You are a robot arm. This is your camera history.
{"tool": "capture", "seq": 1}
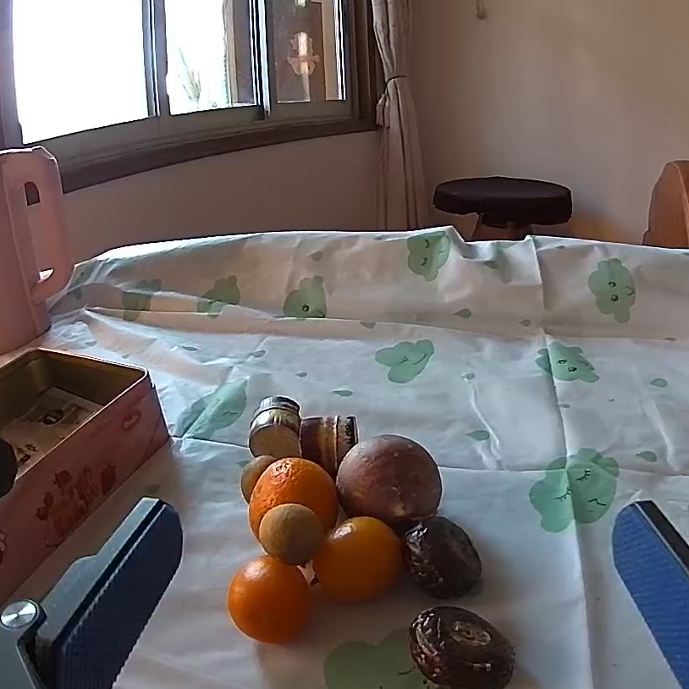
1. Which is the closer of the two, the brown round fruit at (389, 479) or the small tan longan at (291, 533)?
small tan longan
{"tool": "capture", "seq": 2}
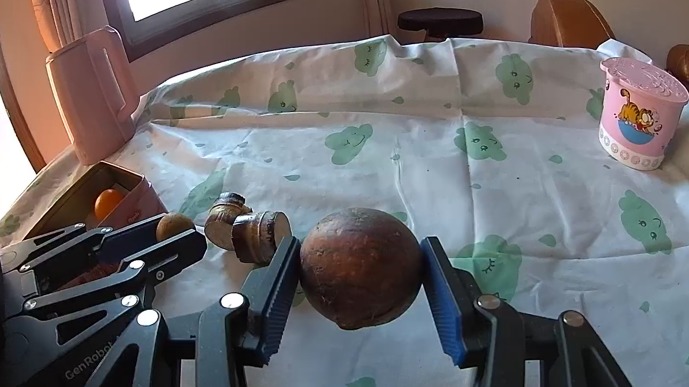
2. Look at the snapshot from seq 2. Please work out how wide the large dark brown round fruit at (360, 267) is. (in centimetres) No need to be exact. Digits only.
4
